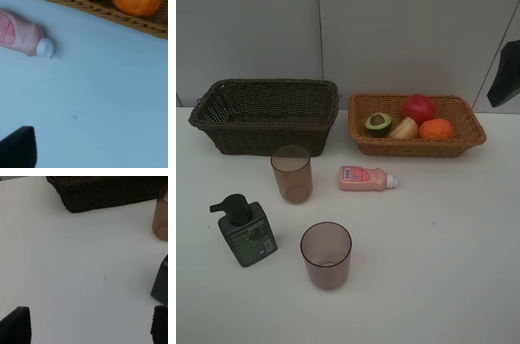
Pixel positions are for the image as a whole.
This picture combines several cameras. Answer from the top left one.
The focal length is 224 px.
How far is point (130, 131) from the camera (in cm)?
36.2
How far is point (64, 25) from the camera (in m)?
0.36
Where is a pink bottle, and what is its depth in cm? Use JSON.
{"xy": [20, 38], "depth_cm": 32.9}
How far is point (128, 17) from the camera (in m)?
0.29
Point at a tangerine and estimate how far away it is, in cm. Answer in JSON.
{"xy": [137, 0], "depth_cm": 28.0}
